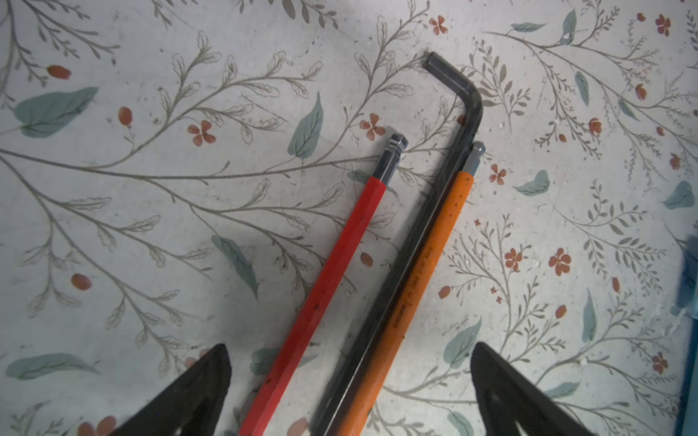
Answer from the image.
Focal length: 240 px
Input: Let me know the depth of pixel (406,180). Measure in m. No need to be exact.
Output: 0.14
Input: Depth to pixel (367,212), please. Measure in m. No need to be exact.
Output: 0.12
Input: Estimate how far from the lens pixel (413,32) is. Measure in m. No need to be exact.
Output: 0.15
